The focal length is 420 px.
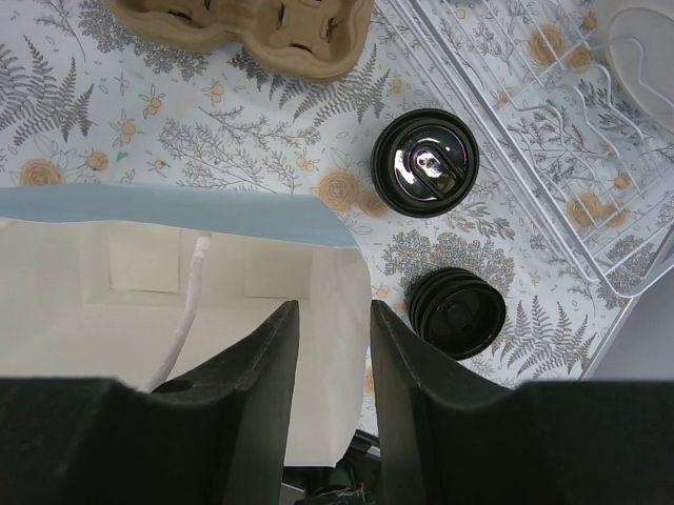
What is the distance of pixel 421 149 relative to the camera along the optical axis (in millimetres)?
329

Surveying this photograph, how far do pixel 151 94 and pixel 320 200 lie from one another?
0.193 meters

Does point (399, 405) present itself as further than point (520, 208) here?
No

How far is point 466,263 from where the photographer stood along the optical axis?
0.463m

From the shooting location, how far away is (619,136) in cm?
45.3

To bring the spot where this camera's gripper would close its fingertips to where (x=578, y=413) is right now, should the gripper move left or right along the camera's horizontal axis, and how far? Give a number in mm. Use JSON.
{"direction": "right", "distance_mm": 20}

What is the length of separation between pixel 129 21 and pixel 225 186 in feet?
0.527

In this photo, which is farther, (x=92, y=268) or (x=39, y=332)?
(x=92, y=268)

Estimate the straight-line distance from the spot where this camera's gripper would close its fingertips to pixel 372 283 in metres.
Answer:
0.309

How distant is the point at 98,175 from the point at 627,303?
607 mm

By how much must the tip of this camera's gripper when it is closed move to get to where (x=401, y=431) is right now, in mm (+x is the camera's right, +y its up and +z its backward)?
(13, -13, 74)

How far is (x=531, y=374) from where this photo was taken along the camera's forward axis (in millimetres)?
498

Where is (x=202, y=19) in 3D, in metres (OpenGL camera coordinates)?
(-0.116, 0.205, -0.353)

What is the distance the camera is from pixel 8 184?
0.397 metres

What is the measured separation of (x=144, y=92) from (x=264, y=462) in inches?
16.10

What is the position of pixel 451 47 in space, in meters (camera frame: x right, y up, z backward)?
(0.116, 0.213, -0.418)

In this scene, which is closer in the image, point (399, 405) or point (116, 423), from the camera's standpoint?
point (116, 423)

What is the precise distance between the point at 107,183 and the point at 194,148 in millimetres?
92

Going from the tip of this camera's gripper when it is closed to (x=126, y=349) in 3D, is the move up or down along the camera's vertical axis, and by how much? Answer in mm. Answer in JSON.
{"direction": "down", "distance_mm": 49}

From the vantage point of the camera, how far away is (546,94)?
0.436 m

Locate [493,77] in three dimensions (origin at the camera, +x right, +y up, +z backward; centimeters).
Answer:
(16.2, 18.7, -42.7)

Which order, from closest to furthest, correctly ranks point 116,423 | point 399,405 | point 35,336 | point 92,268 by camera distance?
point 116,423 < point 399,405 < point 35,336 < point 92,268

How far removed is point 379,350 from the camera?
115mm

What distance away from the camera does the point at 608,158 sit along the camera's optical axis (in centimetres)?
45.6

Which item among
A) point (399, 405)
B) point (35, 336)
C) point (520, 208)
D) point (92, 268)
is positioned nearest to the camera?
point (399, 405)

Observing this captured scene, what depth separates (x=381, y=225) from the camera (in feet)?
1.459

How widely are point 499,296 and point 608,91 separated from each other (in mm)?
258
